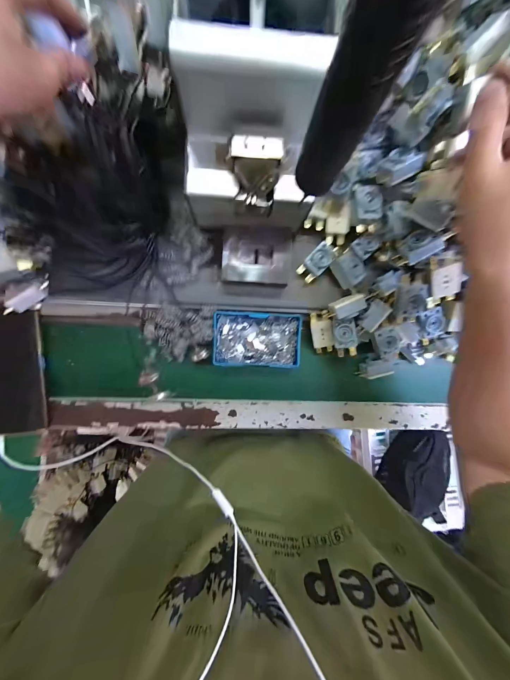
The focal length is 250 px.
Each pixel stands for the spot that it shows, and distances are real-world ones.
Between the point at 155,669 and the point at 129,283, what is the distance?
0.32 m

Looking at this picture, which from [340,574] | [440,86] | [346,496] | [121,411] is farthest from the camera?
[121,411]

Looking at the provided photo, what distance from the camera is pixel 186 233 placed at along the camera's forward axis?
1.034 feet

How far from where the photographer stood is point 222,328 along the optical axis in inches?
13.28

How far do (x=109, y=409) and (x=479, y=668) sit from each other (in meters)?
0.40

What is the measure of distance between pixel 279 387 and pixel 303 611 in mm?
217

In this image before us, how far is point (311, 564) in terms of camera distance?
223 mm

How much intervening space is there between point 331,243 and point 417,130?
0.13 metres

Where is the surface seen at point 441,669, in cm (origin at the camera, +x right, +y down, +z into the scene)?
(11.4, 20.1, 15.4)

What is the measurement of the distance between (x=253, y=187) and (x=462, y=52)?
0.721 ft

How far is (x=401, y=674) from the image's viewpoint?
0.15m

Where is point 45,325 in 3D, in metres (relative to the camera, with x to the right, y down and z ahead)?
(-0.278, -0.020, 0.335)

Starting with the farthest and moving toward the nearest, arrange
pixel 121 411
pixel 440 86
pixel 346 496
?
pixel 121 411, pixel 346 496, pixel 440 86

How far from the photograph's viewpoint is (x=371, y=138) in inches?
10.84

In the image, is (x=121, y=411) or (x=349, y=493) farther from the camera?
(x=121, y=411)

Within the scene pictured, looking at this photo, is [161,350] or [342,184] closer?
[342,184]

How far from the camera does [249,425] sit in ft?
1.17

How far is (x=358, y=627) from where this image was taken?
0.18 meters

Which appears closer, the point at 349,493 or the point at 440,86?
the point at 440,86

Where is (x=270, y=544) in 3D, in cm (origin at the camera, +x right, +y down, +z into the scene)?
(1.5, 19.7, 24.3)

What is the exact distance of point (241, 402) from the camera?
0.35 meters

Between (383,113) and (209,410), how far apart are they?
39.7cm

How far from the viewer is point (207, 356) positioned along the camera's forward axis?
1.086 feet
